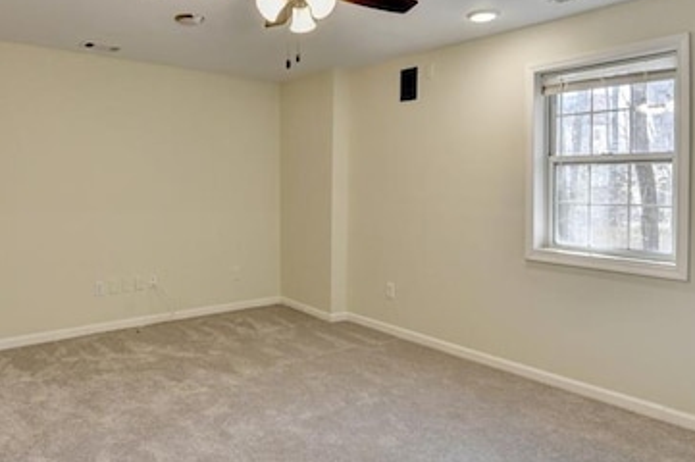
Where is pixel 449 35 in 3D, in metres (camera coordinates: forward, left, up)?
(3.98, -0.72, 1.42)

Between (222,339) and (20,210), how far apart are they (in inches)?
74.6

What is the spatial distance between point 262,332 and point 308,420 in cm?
178

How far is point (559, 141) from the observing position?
12.5ft

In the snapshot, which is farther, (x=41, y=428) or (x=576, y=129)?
(x=576, y=129)

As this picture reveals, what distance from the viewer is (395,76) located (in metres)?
4.69

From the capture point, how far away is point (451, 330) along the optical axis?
4.38 meters

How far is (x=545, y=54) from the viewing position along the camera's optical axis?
3690 mm

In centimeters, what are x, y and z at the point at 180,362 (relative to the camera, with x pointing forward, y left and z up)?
(394, 121, -94)

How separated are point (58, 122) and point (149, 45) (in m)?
1.00

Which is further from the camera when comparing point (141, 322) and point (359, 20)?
point (141, 322)

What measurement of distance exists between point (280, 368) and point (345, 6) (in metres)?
2.44

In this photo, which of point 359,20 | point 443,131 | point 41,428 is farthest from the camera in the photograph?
point 443,131

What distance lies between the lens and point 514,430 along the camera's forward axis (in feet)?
10.1

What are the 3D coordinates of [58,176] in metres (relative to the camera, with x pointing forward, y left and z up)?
(4.34, 2.37, 0.45)

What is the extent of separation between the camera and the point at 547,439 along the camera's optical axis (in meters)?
2.97

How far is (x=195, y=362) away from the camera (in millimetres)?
3952

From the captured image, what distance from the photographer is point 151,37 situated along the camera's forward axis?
3.92 meters

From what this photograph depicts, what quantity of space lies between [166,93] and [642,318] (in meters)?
4.10

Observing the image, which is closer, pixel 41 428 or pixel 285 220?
pixel 41 428

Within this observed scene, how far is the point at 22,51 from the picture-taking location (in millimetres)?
4061

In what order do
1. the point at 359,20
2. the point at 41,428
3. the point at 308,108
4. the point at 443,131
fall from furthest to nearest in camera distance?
1. the point at 308,108
2. the point at 443,131
3. the point at 359,20
4. the point at 41,428

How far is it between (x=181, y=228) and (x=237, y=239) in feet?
2.02
